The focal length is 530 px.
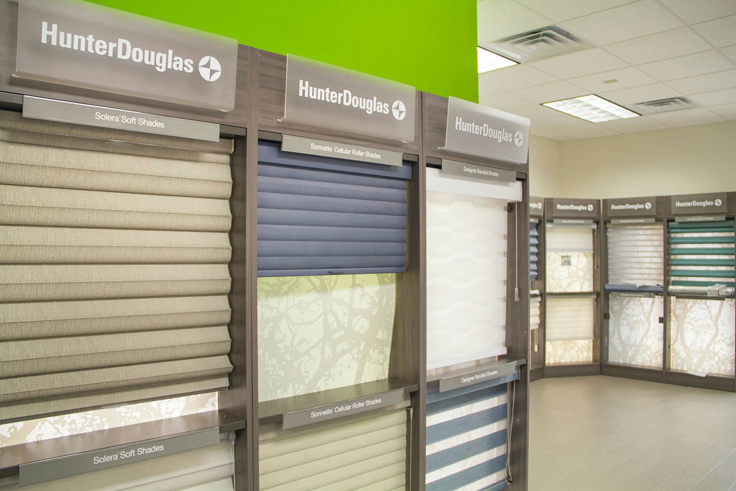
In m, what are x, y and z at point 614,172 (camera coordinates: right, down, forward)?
(4.21, -1.25, 8.98)

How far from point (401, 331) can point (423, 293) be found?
0.25m

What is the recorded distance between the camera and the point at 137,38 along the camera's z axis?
5.26ft

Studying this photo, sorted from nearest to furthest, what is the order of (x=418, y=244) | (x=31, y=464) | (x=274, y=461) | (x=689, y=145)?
1. (x=31, y=464)
2. (x=274, y=461)
3. (x=418, y=244)
4. (x=689, y=145)

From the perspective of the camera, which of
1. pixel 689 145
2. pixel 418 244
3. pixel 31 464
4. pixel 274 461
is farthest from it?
pixel 689 145

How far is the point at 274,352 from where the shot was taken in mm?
2223

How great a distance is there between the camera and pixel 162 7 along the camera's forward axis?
197cm

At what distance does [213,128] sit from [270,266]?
565 millimetres

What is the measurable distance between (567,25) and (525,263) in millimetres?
2498

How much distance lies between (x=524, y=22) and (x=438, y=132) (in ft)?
8.07

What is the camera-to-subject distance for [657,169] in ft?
27.9

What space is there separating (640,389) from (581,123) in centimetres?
398

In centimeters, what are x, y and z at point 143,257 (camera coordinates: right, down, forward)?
(-76, 4, 178)

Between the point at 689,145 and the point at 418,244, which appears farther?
the point at 689,145

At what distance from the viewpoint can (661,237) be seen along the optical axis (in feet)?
23.9

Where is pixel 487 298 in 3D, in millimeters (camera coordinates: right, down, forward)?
(702, 310, 3076)

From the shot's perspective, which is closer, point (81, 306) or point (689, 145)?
point (81, 306)

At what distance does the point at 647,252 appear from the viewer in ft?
24.2

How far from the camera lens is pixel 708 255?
6.97m

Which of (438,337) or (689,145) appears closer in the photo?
(438,337)

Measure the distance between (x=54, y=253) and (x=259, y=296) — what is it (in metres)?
0.79

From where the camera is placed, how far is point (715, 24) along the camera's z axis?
447cm

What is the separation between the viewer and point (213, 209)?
6.38ft
